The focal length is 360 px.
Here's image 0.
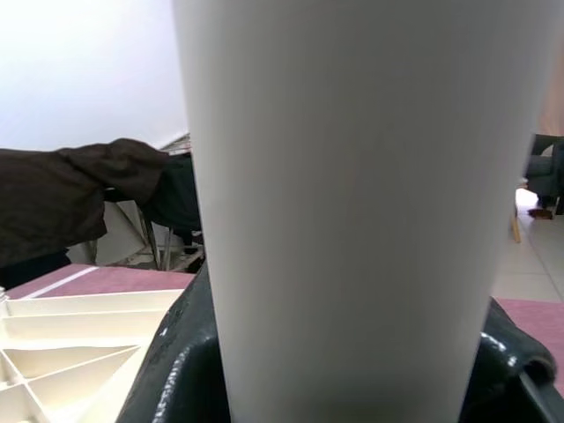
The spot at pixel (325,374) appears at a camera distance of 6.3 centimetres.
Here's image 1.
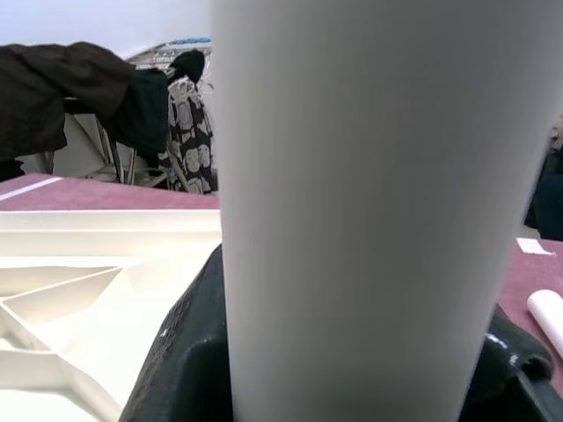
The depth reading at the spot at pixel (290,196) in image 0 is 5.5 centimetres.
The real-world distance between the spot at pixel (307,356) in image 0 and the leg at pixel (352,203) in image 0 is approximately 2.8 centimetres.
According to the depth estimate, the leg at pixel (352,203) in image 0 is 5.5 centimetres from the camera.
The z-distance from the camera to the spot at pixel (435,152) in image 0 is 5.3 centimetres.
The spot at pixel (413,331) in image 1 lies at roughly 6.2 centimetres from the camera.
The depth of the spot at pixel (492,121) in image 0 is 5.2 centimetres.
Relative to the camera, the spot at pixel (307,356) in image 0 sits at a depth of 6.2 centimetres.
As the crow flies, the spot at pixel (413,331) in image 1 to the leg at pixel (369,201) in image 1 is 2.5 centimetres.
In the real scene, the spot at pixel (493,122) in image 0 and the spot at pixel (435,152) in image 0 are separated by 0.9 centimetres, point to point.
